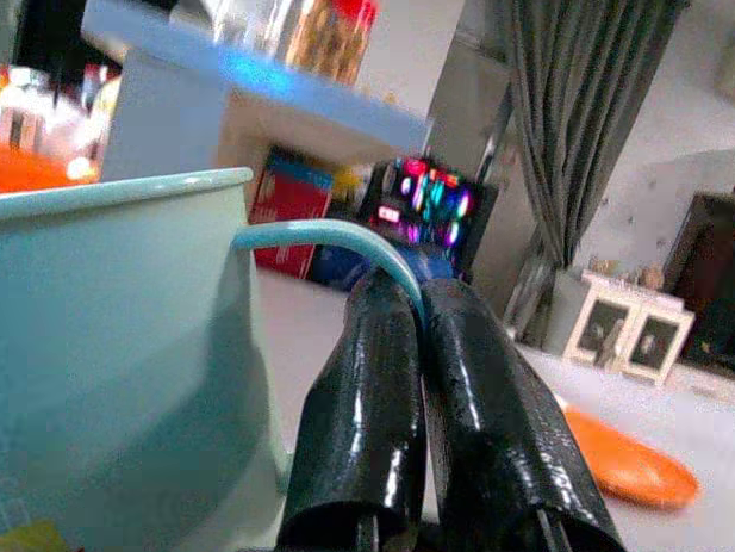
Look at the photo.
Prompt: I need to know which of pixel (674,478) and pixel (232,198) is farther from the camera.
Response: Pixel (674,478).

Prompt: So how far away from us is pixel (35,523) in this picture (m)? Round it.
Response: 0.07 metres.

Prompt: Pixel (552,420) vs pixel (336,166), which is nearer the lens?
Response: Pixel (552,420).

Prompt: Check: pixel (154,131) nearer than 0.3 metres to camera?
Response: No.

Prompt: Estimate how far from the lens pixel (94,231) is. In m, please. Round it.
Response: 0.08 metres.

